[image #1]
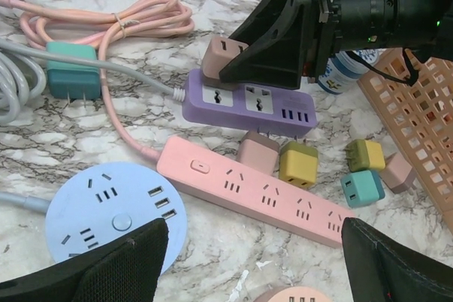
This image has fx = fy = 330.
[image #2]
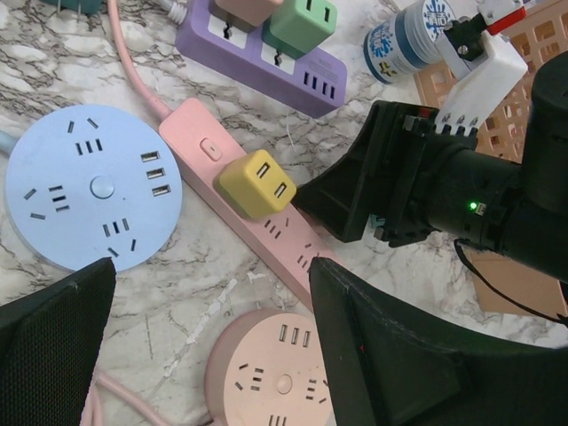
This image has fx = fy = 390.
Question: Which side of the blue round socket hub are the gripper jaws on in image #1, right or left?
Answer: right

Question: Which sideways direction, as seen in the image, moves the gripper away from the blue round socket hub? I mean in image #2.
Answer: right

